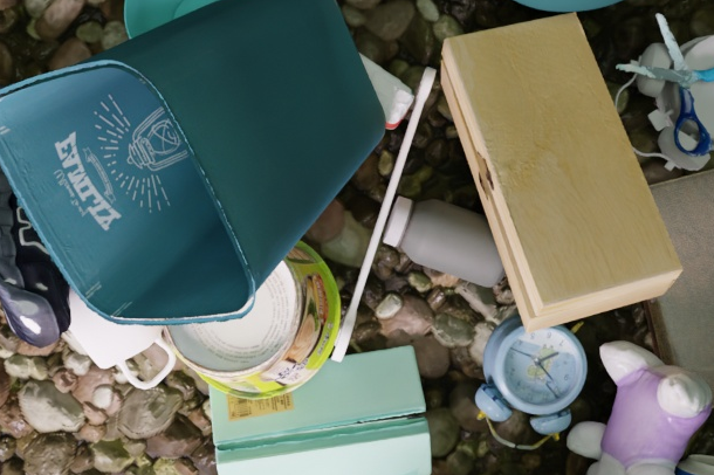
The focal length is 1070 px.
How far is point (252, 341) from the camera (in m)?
0.848
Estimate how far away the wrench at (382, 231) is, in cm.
95.1
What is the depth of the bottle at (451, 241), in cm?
94.4
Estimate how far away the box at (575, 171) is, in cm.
89.7
